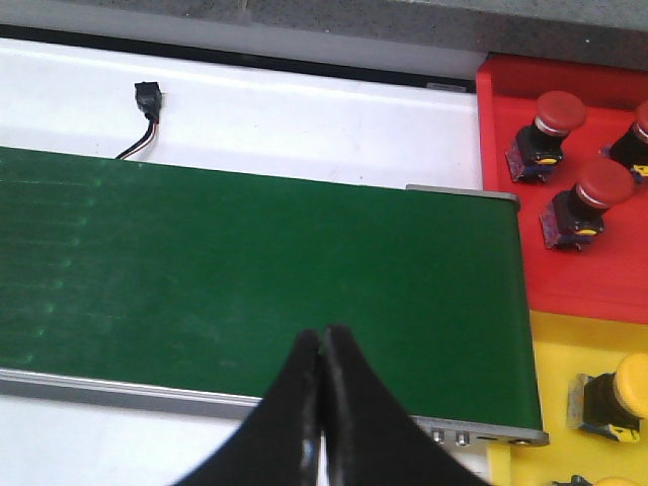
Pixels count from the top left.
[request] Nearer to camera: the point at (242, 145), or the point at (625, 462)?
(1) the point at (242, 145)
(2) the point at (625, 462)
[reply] (2) the point at (625, 462)
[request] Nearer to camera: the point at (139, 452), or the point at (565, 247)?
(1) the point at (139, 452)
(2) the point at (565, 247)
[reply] (1) the point at (139, 452)
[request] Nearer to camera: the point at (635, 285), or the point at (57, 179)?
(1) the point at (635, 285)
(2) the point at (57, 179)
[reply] (2) the point at (57, 179)
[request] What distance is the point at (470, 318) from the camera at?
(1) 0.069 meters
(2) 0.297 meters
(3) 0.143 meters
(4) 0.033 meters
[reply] (2) 0.297 meters
